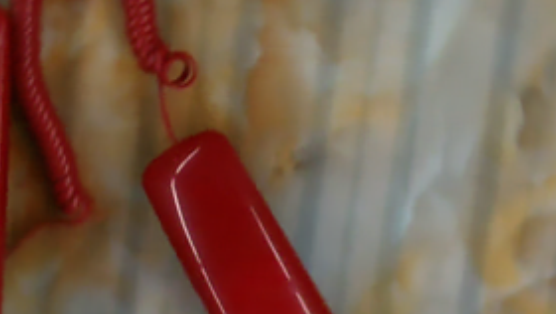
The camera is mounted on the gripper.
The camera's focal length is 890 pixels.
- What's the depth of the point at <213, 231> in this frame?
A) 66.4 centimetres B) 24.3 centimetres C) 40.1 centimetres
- C
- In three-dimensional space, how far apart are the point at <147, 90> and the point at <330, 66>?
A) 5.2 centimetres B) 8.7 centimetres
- B
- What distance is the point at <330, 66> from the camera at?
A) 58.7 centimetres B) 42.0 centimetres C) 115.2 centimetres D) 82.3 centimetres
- B
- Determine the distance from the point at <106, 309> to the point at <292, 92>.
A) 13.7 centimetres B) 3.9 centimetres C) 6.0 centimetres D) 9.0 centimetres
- A
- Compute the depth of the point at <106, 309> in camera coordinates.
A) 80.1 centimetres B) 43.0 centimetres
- B
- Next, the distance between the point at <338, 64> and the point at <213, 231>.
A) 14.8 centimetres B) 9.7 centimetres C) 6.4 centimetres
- B
